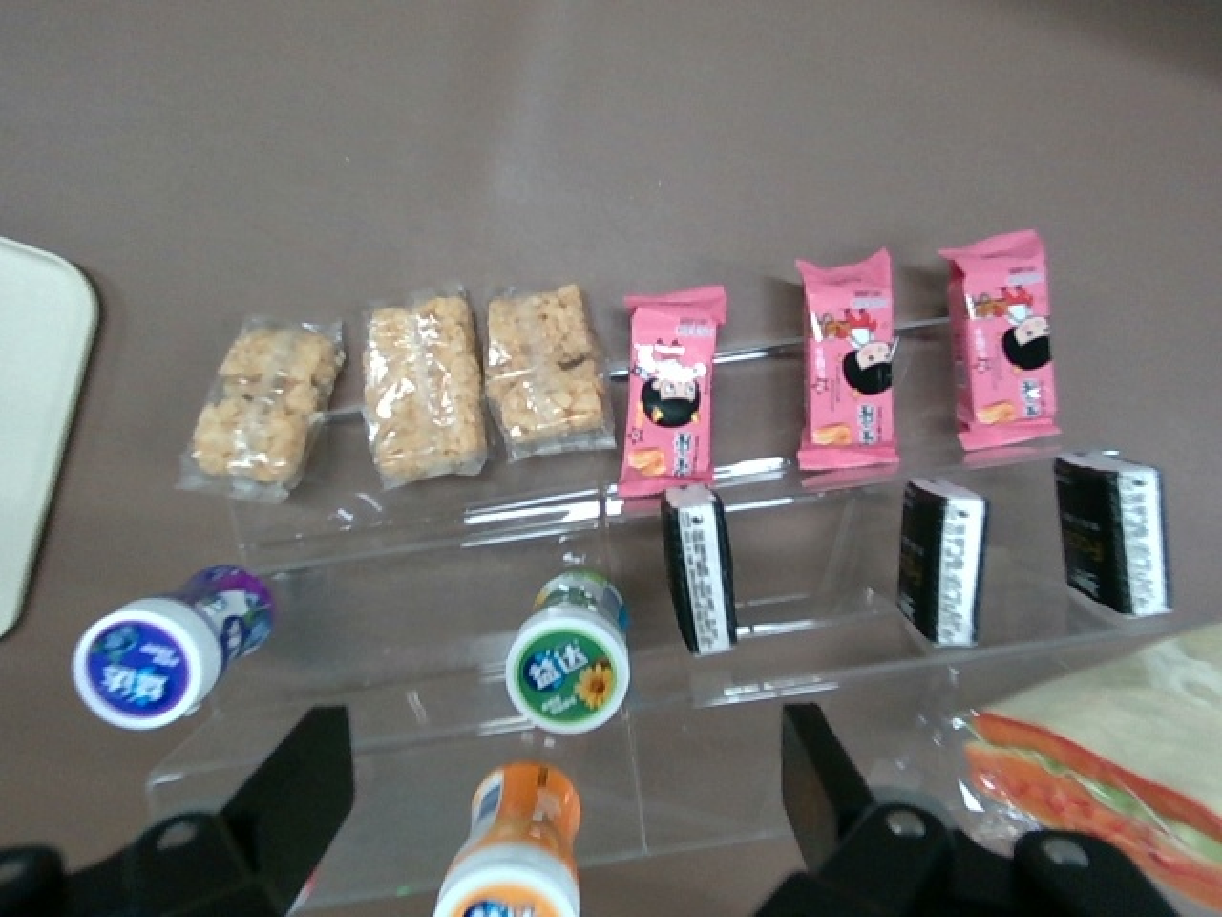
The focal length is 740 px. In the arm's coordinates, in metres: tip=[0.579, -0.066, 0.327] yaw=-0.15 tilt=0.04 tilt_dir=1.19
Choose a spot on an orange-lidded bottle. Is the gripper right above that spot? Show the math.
Orange-lidded bottle: at (512, 862)
Where the gripper would land: (603, 496)
Gap right in the image ≈ -0.032 m
Gap up in the image ≈ -0.107 m
Image right, in the arm's axes = (cos(yaw), sin(yaw)) = (cos(-0.15), sin(-0.15)) = (0.989, -0.149)
Image up, in the arm's axes = (-sin(yaw), cos(yaw)) = (0.149, 0.989)
Move = gap right · image right + gap up · image up = -0.032 · (0.989, -0.149) + (-0.107) · (0.149, 0.989) = (-0.048, -0.101) m
Goal = tip + move = (0.579, -0.066) + (-0.048, -0.101) = (0.531, -0.167) m
Distance to move = √((-0.048)² + (-0.101)²) = 0.112 m
Lined up (within 0.02 m)? 0.112 ≥ 0.02, so no
